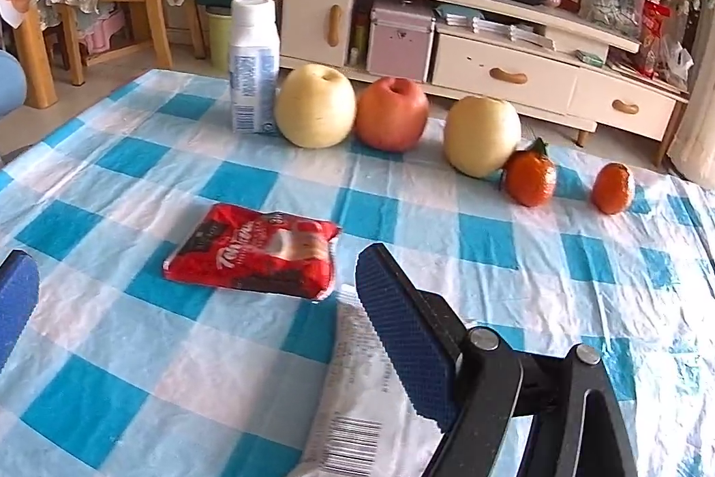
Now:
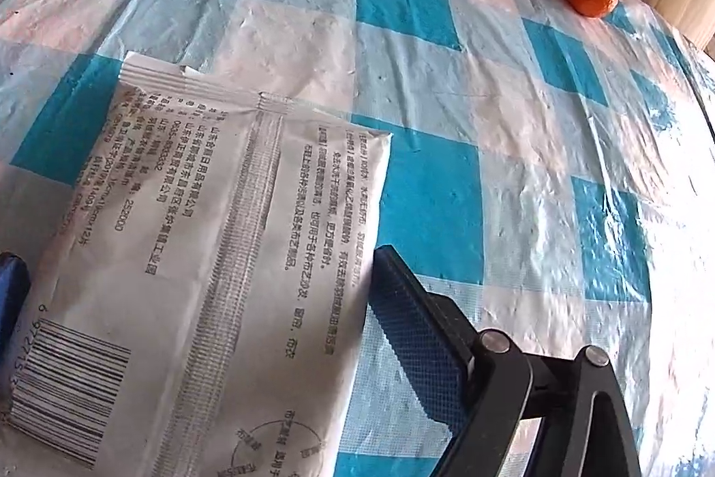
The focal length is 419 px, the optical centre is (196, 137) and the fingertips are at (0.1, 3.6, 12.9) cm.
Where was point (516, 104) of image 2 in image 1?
[549, 298]
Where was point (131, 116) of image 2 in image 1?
[356, 321]
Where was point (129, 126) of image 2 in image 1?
[361, 331]
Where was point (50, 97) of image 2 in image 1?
[298, 311]
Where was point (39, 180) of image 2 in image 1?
[302, 359]
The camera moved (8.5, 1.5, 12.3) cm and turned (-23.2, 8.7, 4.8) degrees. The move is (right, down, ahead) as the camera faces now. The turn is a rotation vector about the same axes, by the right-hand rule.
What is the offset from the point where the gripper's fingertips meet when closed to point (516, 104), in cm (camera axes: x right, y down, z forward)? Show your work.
Match in image 1: (549, 298)
Lens distortion: too large to triangulate
Depth by eye: about 15.0 cm
Right of the camera: about 14.7 cm
Down from the camera: about -1.5 cm
From the fingertips = (right, down, depth) - fingertips = (14.7, -1.5, 15.0) - (0.1, 3.6, 12.9) = (14.6, -5.1, 2.1) cm
Between the fingers? no
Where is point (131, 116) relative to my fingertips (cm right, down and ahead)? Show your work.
Match in image 1: (356, 321)
Lens distortion: too large to triangulate
Depth by eye: about 12.6 cm
Right of the camera = (x - centre x) * depth / focal length = (131 - 196) * 12.6 / 419 = -2.0 cm
Down from the camera = (y - centre y) * depth / focal length = (116 - 137) * 12.6 / 419 = -0.6 cm
From the fingertips = (right, down, depth) - fingertips = (-2.0, -0.6, 12.6) - (0.1, 3.6, 12.9) = (-2.1, -4.2, -0.3) cm
Between the fingers? no
